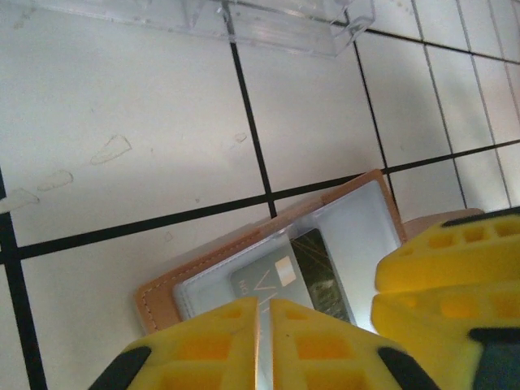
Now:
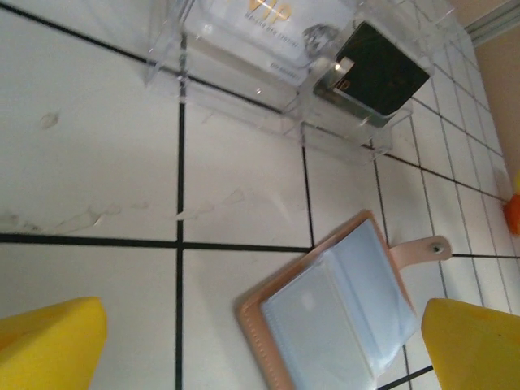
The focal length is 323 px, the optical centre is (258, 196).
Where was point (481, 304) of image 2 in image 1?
[508, 202]
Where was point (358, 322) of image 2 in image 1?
[349, 282]
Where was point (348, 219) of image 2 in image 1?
[321, 139]
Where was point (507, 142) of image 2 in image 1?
out of view
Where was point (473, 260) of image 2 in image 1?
[496, 151]
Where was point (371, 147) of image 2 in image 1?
[346, 23]
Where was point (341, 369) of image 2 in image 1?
hidden
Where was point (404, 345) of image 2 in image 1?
hidden
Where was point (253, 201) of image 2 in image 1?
[151, 148]
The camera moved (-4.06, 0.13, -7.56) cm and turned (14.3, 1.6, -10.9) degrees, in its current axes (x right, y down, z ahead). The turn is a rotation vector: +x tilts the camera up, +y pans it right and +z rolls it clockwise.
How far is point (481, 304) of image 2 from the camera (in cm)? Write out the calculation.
Same point in image 1: (508, 202)
Lens distortion: small
Without the rotation = (508, 202) rotated by (-14.3, -1.6, 10.9) degrees = (494, 332)
Parallax in y = 332 - 304 = 28 px
Pixels from centre = 332 - 196 = 136 px
Depth = (focal length * move down - pixels from centre * move ahead) / parallax = (323 * 0.13 - 136 * (-7.56)) / 28 = (41.99 - (-1028.16)) / 28 = 1070.15 / 28 = 38.2 cm
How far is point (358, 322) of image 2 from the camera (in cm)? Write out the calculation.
Same point in image 1: (349, 282)
Lens distortion: small
Without the rotation = (349, 282) rotated by (-14.3, -1.6, 10.9) degrees = (321, 392)
Parallax in y = 392 - 322 = 70 px
Pixels from centre = 392 - 196 = 196 px
Depth = (focal length * move down - pixels from centre * move ahead) / parallax = (323 * 0.13 - 196 * (-7.56)) / 70 = (41.99 - (-1481.76)) / 70 = 1523.75 / 70 = 21.8 cm
